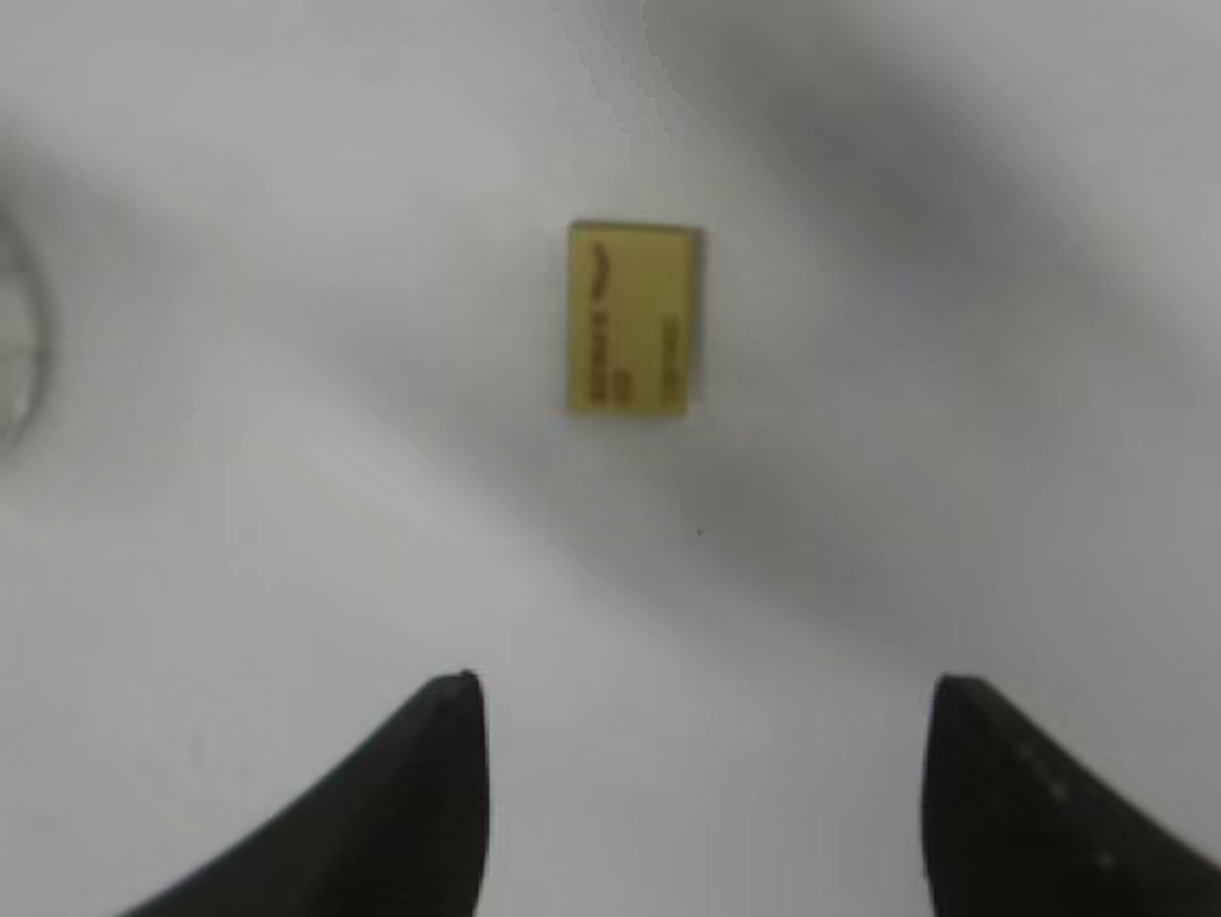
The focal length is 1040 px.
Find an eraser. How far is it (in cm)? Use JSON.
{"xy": [632, 320], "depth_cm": 17.6}
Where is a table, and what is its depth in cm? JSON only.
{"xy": [1064, 320], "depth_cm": 18.8}
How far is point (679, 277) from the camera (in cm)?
17.4
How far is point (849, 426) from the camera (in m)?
0.19
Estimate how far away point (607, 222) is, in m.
0.18
